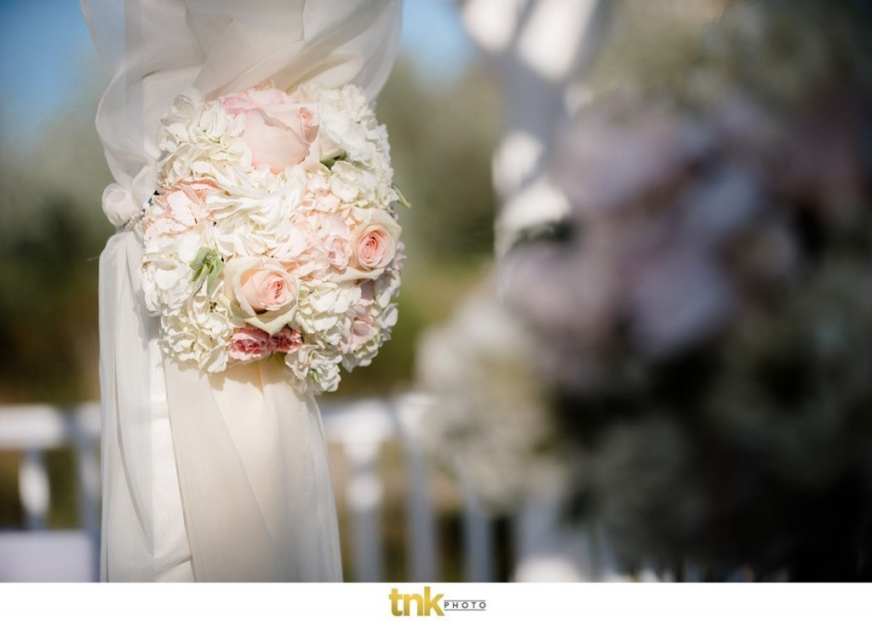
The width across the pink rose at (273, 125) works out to 0.095 m.
